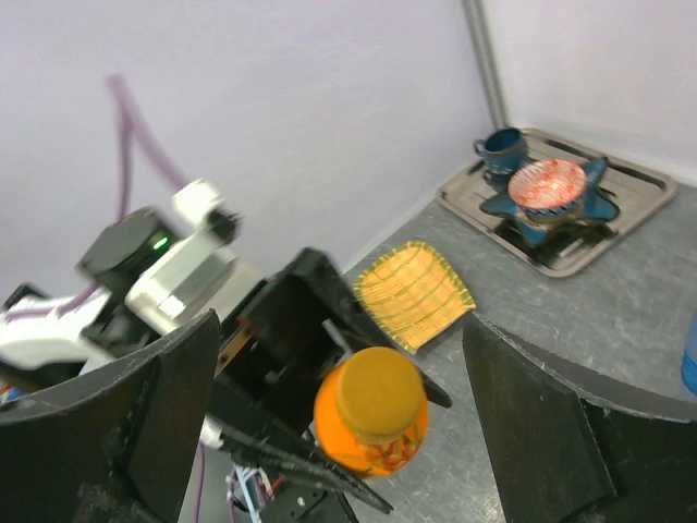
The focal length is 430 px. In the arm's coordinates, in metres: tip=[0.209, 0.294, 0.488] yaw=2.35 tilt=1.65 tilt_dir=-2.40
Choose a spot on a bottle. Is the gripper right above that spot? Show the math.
Bottle: pixel (371, 405)
Going straight down, the gripper lands at: (403, 400)
Gap right in the picture ≈ -0.013 m
Gap up in the picture ≈ -0.002 m
Picture right, in the arm's axes = (cos(yaw), sin(yaw)) = (cos(2.35), sin(2.35)) = (-0.703, 0.711)
Picture up, in the arm's axes = (-sin(yaw), cos(yaw)) = (-0.711, -0.703)
Move = gap right × picture right + gap up × picture up = -0.013 × (-0.703, 0.711) + (-0.002) × (-0.711, -0.703) = (0.011, -0.008) m
Target = tip + move = (0.209, 0.294) + (0.011, -0.008) = (0.220, 0.286) m
Distance to move = √(0.011² + (-0.008)²) = 0.014 m
Lined up (within 0.02 m)? 0.014 < 0.02, so yes
